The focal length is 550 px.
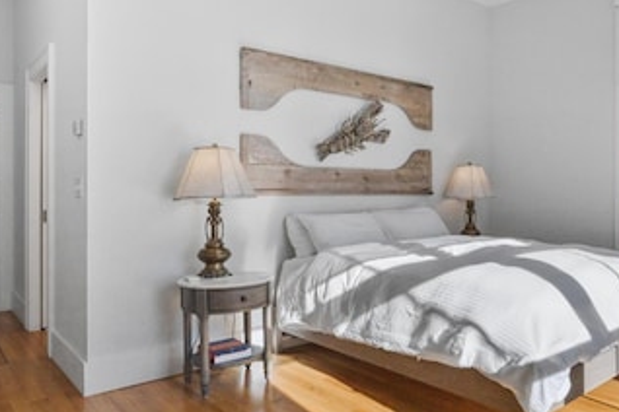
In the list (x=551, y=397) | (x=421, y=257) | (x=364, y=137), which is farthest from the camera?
(x=364, y=137)

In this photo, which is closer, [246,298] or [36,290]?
[246,298]

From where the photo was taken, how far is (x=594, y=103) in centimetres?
440

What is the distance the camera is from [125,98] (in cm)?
342

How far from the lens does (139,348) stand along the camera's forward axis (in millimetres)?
3483

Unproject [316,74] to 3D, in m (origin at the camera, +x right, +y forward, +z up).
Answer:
(0.08, 4.19, 0.98)

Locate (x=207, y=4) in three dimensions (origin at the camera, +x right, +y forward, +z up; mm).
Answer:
(-613, 3708, 1286)

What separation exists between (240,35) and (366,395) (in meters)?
2.44

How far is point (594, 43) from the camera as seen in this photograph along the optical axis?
14.4 feet

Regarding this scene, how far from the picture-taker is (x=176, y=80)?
141 inches

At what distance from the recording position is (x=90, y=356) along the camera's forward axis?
3.33 meters

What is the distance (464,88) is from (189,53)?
2755 millimetres

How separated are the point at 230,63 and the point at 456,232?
2.63 metres

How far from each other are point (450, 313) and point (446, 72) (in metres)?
3.30

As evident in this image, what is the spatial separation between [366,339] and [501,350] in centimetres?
84

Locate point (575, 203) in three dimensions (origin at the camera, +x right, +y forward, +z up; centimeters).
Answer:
(236, 457, 2)

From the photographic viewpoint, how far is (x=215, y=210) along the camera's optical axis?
11.4 feet

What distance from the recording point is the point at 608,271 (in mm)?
2622

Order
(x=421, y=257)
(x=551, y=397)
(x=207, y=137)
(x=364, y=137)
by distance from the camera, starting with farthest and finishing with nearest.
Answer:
(x=364, y=137), (x=207, y=137), (x=421, y=257), (x=551, y=397)

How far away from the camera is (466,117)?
525 centimetres

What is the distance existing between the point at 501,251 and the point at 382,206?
1.62 meters

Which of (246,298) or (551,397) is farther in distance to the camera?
(246,298)

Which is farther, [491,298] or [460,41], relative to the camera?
[460,41]
